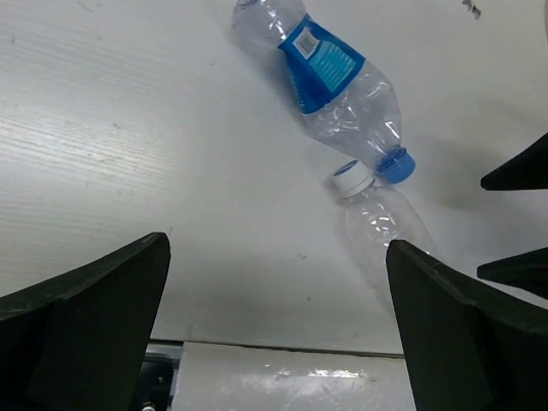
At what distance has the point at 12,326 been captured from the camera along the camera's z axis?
0.232 ft

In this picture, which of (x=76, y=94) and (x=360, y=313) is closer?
(x=76, y=94)

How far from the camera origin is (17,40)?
294mm

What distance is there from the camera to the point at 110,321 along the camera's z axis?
10.7cm

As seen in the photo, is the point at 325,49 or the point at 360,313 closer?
the point at 325,49

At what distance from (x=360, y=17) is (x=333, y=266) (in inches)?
9.55

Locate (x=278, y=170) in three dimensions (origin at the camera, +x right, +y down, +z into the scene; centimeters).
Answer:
(0.4, -3.1, 35.7)

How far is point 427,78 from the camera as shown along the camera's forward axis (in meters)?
0.410

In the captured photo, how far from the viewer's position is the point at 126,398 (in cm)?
11.8

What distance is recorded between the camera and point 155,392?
0.320 metres

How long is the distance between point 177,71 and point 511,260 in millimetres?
287

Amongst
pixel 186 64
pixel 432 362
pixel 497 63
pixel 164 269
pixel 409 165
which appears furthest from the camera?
pixel 497 63

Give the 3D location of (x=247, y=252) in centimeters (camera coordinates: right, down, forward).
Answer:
(-2.3, 4.0, 34.8)

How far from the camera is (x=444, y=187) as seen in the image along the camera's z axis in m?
0.416

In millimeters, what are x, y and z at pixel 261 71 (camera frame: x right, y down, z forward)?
(-11, -118, 352)

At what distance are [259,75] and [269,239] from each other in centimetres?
14.4

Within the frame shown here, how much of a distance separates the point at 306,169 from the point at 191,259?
0.129 metres

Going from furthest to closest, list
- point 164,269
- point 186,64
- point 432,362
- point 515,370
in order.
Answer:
1. point 186,64
2. point 164,269
3. point 432,362
4. point 515,370

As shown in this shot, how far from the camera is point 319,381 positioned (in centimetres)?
36.7

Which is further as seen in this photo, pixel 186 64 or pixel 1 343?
pixel 186 64

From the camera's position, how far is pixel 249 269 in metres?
0.349

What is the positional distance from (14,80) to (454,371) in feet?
1.090

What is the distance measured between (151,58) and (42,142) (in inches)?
4.10
